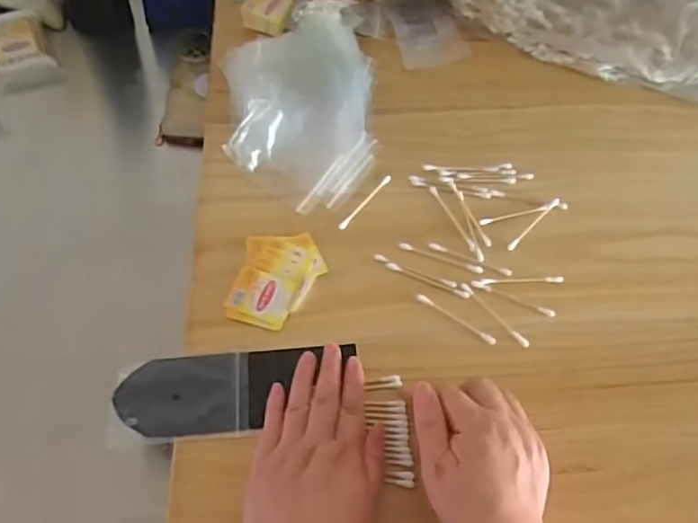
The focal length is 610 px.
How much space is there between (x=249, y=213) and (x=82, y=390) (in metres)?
0.198

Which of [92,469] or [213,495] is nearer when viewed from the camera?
[213,495]

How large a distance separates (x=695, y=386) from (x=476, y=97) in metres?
0.337

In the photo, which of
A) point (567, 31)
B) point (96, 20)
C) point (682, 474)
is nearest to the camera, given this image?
point (682, 474)

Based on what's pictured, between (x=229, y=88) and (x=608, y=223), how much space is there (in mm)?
382

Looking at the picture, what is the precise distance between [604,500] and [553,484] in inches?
1.45

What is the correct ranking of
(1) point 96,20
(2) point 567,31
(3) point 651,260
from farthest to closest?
(1) point 96,20 > (2) point 567,31 > (3) point 651,260

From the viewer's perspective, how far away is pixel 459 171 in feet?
1.894

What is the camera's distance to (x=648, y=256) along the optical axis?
1.811 ft

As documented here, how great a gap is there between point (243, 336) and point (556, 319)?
25.8 cm

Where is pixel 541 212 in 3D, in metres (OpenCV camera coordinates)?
(0.177, -0.045, 0.560)

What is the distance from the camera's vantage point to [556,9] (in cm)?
63.0

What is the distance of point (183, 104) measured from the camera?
64.1 cm

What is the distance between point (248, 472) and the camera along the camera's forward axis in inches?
16.91

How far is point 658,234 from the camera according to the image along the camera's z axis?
0.563 metres

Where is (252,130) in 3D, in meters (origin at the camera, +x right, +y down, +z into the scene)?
(-0.087, -0.118, 0.555)

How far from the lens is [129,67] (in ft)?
2.547

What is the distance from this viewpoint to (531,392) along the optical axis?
1.566 ft

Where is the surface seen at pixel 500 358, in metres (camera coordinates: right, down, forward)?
(0.122, 0.078, 0.489)

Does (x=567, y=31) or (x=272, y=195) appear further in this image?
(x=567, y=31)

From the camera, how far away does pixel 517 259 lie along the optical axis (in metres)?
0.536

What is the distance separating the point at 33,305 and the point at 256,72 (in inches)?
11.40
